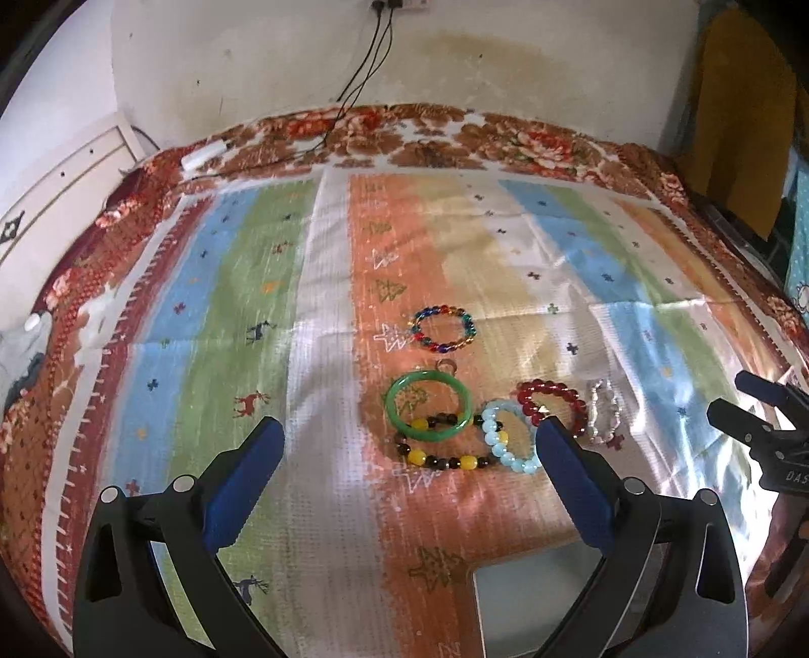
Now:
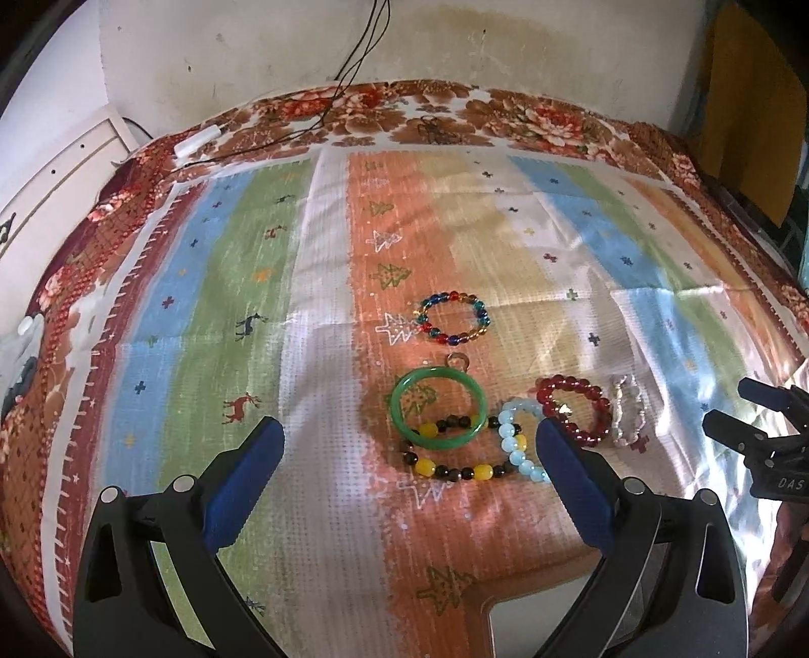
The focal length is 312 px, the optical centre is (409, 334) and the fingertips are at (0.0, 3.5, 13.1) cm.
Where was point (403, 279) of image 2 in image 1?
[398, 294]
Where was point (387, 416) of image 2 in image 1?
[383, 413]
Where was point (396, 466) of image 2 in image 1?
[391, 456]
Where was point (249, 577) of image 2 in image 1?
[254, 556]
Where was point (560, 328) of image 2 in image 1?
[541, 338]
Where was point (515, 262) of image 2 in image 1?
[501, 280]
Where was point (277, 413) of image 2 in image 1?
[284, 409]
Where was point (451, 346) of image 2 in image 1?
[441, 353]
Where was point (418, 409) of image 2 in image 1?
[411, 407]
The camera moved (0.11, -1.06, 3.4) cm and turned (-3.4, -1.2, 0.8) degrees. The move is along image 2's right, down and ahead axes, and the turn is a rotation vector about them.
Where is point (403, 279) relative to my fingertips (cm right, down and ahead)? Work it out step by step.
Match in image 1: (398, 294)
Lens distortion: small
Without the rotation = (398, 294) rotated by (3.4, 1.2, -0.8) degrees = (404, 275)
Shift in y = 275 − 279 = -4 px, too small to triangulate
Estimated depth ≈ 32.0 cm
Right of the camera = (x − centre x) × depth / focal length = (403 − 409) × 32.0 / 312 = -0.6 cm
Down from the camera = (y − centre y) × depth / focal length = (279 − 334) × 32.0 / 312 = -5.6 cm
Offset = (right, down, depth) − fingertips = (-0.6, -5.6, 32.0) − (0.0, 3.5, 13.1) = (-0.6, -9.1, 18.9) cm
Between the fingers? no
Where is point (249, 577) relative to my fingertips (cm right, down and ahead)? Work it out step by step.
Match in image 1: (254, 556)
Lens distortion: too large to triangulate
Estimated depth ≈ 14.3 cm
Right of the camera ≈ -11.1 cm
Down from the camera ≈ 16.7 cm
Offset = (right, down, depth) − fingertips = (-11.1, 16.7, 14.3) − (0.0, 3.5, 13.1) = (-11.1, 13.2, 1.2) cm
Between the fingers? no
